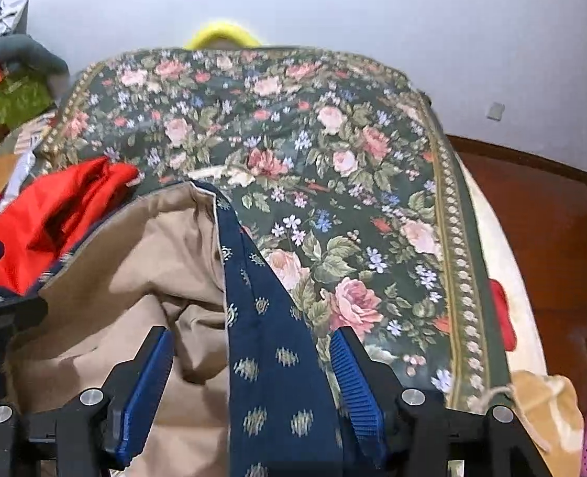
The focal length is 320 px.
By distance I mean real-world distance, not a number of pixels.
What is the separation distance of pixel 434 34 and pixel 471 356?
1298 mm

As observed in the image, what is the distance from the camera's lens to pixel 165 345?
100 mm

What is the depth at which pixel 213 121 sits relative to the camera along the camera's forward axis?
49.6 centimetres

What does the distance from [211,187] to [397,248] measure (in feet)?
0.674

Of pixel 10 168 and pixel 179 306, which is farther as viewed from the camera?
pixel 10 168

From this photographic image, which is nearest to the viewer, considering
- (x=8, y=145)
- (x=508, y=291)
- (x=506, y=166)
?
(x=508, y=291)

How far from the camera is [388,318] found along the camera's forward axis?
10.44 inches

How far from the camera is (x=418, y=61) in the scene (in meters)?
1.141

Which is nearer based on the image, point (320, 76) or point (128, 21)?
point (320, 76)

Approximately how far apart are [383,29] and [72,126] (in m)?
1.162

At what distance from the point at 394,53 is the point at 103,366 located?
1.398 m

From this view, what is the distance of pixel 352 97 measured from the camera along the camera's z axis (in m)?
0.464

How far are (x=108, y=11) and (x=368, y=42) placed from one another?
3.736ft

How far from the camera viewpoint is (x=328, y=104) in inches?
17.21

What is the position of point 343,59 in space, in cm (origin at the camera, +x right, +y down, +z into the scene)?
(11.1, -35.7, 57.3)

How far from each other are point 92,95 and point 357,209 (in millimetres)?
513

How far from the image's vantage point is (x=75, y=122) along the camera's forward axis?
0.452 meters

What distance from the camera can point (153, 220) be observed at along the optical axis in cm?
22.3

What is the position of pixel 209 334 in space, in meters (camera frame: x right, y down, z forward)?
(-0.057, 0.066, 0.210)

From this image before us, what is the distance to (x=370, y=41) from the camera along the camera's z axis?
111.2 cm

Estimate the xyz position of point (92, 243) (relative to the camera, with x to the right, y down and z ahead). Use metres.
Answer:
(-0.133, 0.002, 0.187)

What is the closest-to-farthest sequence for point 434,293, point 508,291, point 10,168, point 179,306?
point 179,306, point 434,293, point 508,291, point 10,168

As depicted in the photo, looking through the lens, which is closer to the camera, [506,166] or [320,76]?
[320,76]
